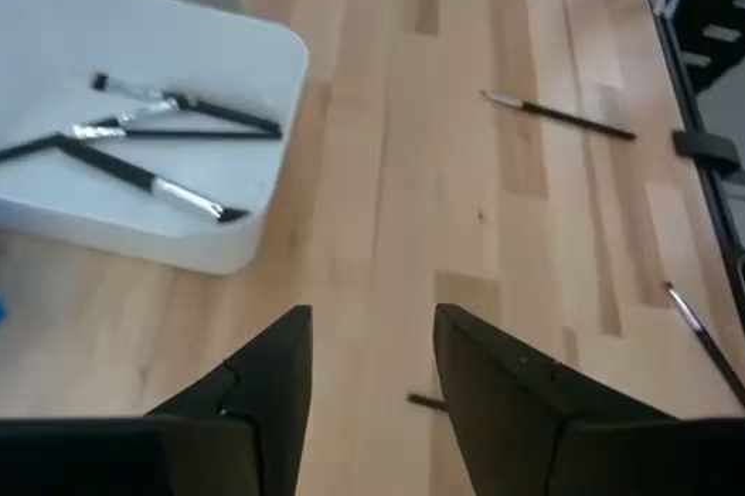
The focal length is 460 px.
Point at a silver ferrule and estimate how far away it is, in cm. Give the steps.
Location: (170, 192)
Edges: (151, 184), (221, 216)
Apparent span = √((221 - 151)² + (216 - 184)²) = 77 px
Real span ≈ 4.8 cm
Distance from the camera = focal length × real span / apparent span = 460 × 4.8 / 77 = 28.7 cm
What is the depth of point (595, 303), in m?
0.318
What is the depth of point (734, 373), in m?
0.308
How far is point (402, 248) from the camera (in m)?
0.312
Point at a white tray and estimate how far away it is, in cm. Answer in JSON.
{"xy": [57, 33], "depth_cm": 29.5}
